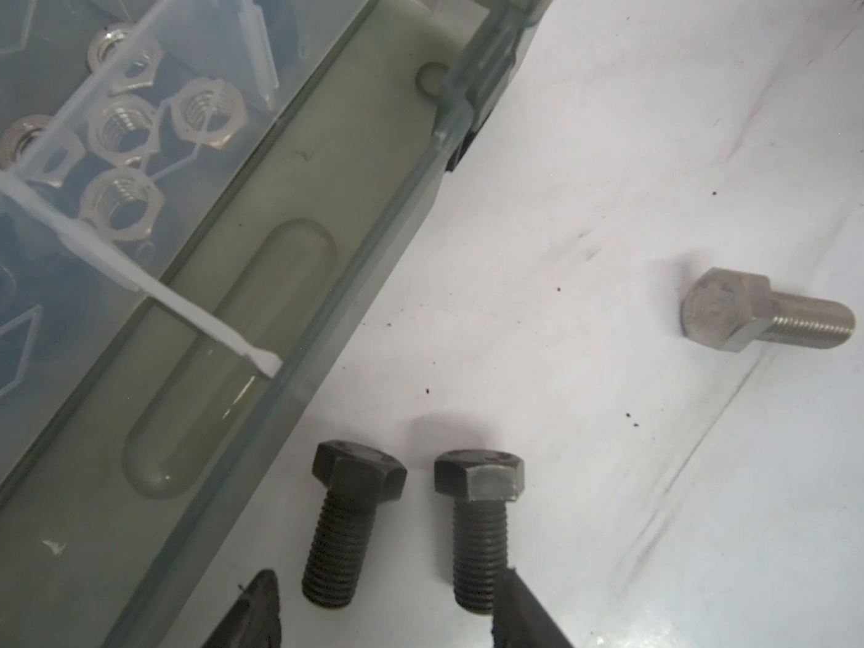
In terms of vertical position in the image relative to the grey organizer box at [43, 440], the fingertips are further down.
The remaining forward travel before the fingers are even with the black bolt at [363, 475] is 2.4 cm.
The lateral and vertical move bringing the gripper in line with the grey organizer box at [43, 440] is 10.4 cm left and 1.0 cm up.
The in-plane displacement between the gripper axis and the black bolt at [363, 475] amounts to 0.6 cm left and 1.2 cm up.
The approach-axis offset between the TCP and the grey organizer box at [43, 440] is 4.3 cm.
